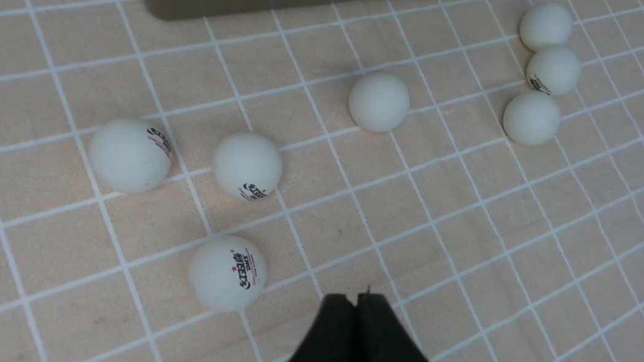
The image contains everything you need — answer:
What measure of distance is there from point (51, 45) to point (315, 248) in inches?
7.59

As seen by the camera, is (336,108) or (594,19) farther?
(594,19)

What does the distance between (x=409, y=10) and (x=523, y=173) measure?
0.156m

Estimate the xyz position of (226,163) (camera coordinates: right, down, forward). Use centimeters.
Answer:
(-5.2, -1.0, 30.7)

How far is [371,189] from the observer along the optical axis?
371 millimetres

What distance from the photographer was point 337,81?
1.281 ft

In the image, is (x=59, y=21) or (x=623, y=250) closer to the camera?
(x=59, y=21)

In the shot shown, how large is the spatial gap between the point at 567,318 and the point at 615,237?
9.1 cm

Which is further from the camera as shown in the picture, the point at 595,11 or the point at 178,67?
the point at 595,11

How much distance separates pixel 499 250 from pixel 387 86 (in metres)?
0.144

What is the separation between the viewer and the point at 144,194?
31.7cm

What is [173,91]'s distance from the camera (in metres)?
0.344

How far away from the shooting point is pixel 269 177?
311 millimetres

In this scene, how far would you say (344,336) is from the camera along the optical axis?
0.308ft

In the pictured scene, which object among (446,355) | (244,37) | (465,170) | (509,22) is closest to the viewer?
(446,355)

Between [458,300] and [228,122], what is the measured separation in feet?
0.627

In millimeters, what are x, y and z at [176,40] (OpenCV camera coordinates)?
(-91, -88, 357)

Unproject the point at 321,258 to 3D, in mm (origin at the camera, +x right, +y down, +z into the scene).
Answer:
(0, 48, 341)

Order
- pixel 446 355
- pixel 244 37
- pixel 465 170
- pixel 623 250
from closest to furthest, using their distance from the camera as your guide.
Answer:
pixel 446 355
pixel 244 37
pixel 465 170
pixel 623 250

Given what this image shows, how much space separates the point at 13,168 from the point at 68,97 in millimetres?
50

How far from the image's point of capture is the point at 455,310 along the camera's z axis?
36.4 cm

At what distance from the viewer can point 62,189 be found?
30.3 cm

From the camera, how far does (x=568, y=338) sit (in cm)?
39.0
